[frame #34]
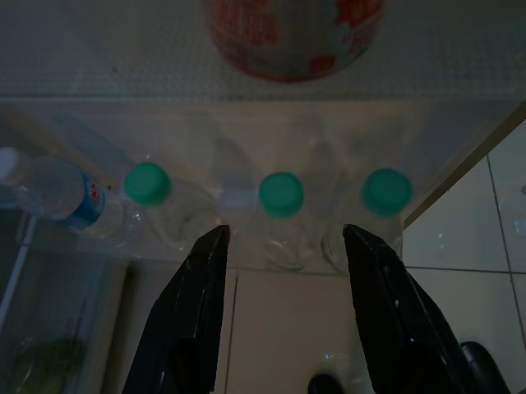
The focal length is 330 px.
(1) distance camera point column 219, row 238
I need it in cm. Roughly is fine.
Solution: 10 centimeters
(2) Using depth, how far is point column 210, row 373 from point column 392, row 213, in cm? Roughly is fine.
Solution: 16 centimeters
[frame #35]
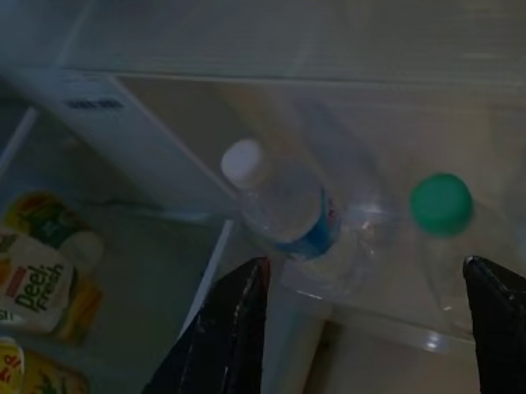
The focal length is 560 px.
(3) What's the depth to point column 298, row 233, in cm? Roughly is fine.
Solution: 39 centimeters
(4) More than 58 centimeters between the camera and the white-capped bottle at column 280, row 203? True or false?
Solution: false
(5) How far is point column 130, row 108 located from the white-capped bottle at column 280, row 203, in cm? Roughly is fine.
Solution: 18 centimeters
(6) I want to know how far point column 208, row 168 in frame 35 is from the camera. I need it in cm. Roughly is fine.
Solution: 48 centimeters
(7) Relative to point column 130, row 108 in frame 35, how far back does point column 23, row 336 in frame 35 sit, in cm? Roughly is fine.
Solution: 12 centimeters
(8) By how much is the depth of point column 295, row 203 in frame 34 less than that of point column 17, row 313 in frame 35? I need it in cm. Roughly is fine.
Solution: 32 centimeters
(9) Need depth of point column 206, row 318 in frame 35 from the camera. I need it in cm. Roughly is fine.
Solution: 9 centimeters
